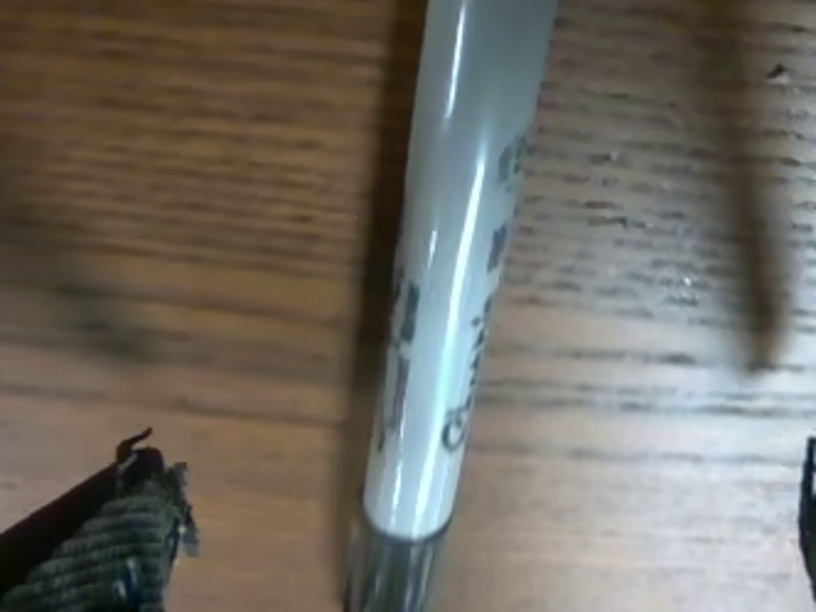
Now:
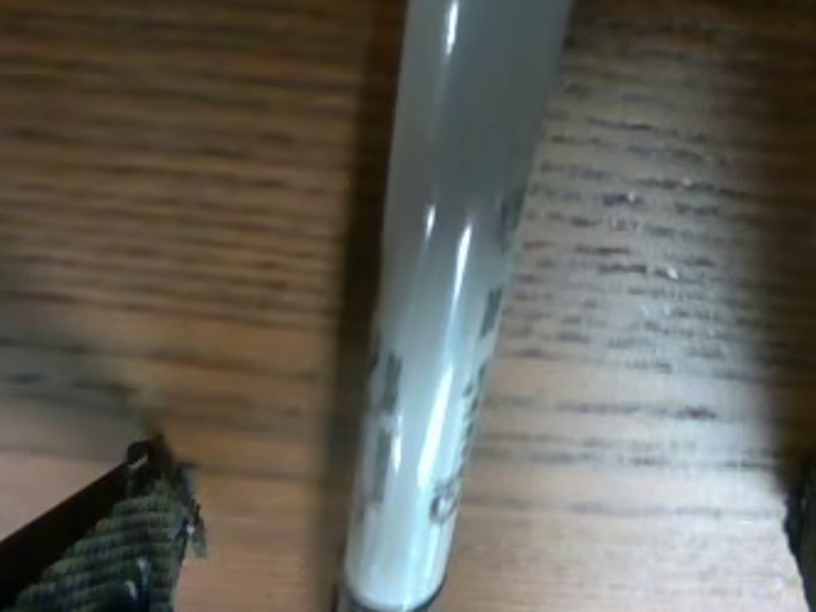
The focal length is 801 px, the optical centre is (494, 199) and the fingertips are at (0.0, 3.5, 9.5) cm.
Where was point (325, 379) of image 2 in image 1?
[350, 326]
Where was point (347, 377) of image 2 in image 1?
[369, 324]
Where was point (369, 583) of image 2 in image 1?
[385, 516]
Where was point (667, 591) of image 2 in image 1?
[654, 538]
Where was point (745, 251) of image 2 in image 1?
[713, 206]
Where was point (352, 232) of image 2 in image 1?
[376, 188]
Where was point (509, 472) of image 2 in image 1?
[511, 418]
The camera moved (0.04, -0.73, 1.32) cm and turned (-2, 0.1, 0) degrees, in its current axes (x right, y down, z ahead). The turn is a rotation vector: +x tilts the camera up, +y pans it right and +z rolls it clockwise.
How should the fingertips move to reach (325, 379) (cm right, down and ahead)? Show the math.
Match in image 1: (350, 326)
Lens distortion: small
With the camera's turn undone = (350, 326) rotated by (2, -0.1, 0) degrees = (349, 298)
Parallax in y = 298 - 379 = -81 px
Pixels from centre = 298 - 199 = 99 px
Depth = (focal length × move down - pixels from centre × move ahead) / parallax = (801 × (-0.73) - 99 × 1.32) / (-81) = (-584.73 - 130.68) / (-81) = -715.41 / (-81) = 8.8 cm
Right of the camera = (x - centre x) × depth / focal length = (325 - 494) × 8.8 / 801 = -1.9 cm
Down from the camera = (y - centre y) × depth / focal length = (379 - 199) × 8.8 / 801 = 2.0 cm
From the fingertips = (right, down, depth) - fingertips = (-1.9, 2.0, 8.8) - (0.0, 3.5, 9.5) = (-1.9, -1.5, -0.7) cm
Would closing now pinch that exact spot? maybe
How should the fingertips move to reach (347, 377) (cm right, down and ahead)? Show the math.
Match in image 1: (369, 324)
Lens distortion: small
With the camera's turn undone = (369, 324) rotated by (2, -0.1, 0) degrees = (368, 296)
Parallax in y = 296 - 377 = -81 px
Pixels from centre = 296 - 199 = 97 px
Depth = (focal length × move down - pixels from centre × move ahead) / parallax = (801 × (-0.73) - 97 × 1.32) / (-81) = (-584.73 - 128.04) / (-81) = -712.77 / (-81) = 8.8 cm
Right of the camera = (x - centre x) × depth / focal length = (347 - 494) × 8.8 / 801 = -1.6 cm
Down from the camera = (y - centre y) × depth / focal length = (377 - 199) × 8.8 / 801 = 2.0 cm
From the fingertips = (right, down, depth) - fingertips = (-1.6, 2.0, 8.8) - (0.0, 3.5, 9.5) = (-1.6, -1.5, -0.7) cm
Would closing now pinch that exact spot? maybe
